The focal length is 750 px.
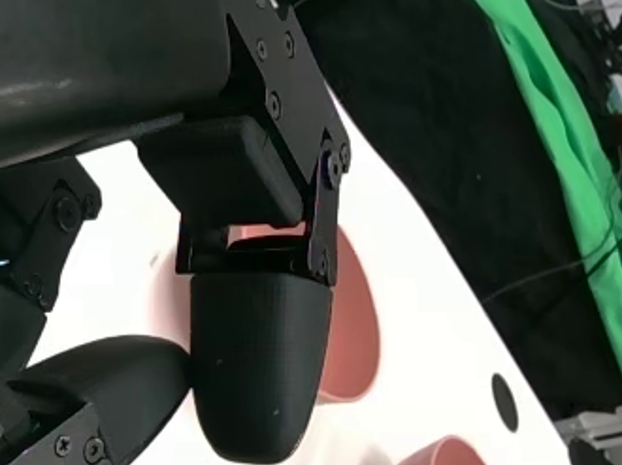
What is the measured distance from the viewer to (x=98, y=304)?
314mm

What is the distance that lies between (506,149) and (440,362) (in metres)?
0.45

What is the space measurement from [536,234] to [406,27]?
1.064ft

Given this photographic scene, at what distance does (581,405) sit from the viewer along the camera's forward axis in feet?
3.88

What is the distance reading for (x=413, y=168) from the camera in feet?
3.48

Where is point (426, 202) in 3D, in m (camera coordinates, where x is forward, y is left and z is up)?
(1.074, -0.161, 0.041)

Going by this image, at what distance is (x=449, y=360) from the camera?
2.135 feet

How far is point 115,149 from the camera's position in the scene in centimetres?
36.6

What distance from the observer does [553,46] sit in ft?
3.71

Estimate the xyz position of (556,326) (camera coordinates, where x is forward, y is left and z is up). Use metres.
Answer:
(1.105, -0.353, -0.138)

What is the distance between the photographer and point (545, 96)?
988 millimetres

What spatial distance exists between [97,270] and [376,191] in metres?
0.37

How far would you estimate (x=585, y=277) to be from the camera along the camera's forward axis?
104.4 cm

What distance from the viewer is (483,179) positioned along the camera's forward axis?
1.03 m

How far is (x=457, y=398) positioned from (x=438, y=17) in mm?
513

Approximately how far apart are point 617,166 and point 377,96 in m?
0.47

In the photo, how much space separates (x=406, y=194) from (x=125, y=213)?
41.6 centimetres

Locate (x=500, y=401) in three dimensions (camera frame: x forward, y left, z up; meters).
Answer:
(0.728, -0.181, -0.164)
